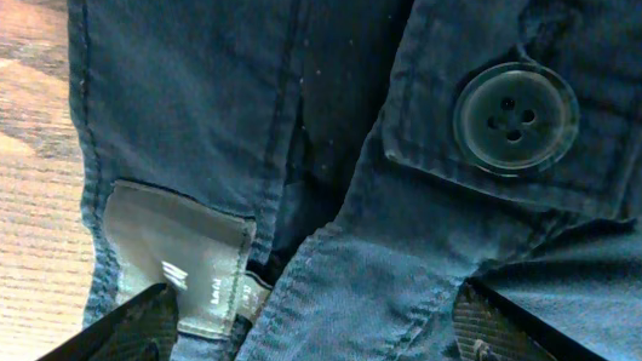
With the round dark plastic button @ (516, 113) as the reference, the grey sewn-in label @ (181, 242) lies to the left in the picture.
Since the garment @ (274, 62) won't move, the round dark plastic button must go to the left in the image to meet it.
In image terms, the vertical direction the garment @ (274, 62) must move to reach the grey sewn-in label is down.
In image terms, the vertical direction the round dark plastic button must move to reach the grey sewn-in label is down.
